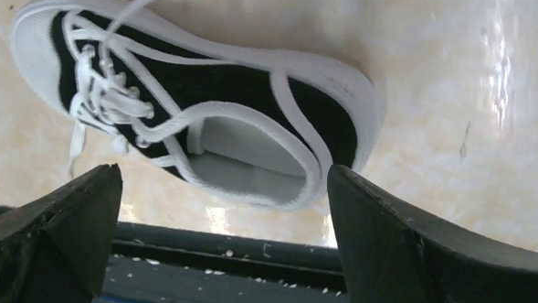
Looking down the gripper's axis, the fingertips are behind the sneaker at (243,117) by 0.039m.
Taken left-right from the claw, the sneaker at (243,117) is located 0.010m right.
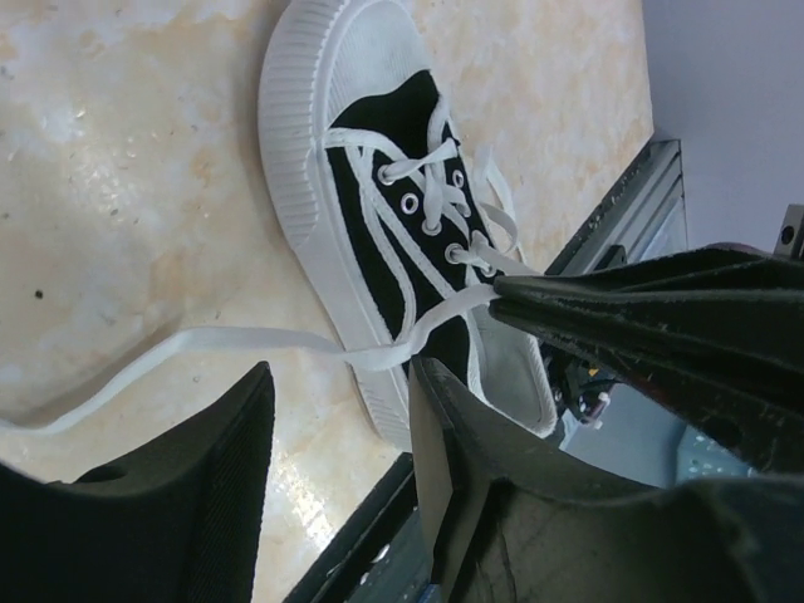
Looking down the gripper's axis, the fingertips are behind the shoe at (381,214) by 0.097m.
Taken left-right from the claw, the sole at (314,220) is located 0.015m left.
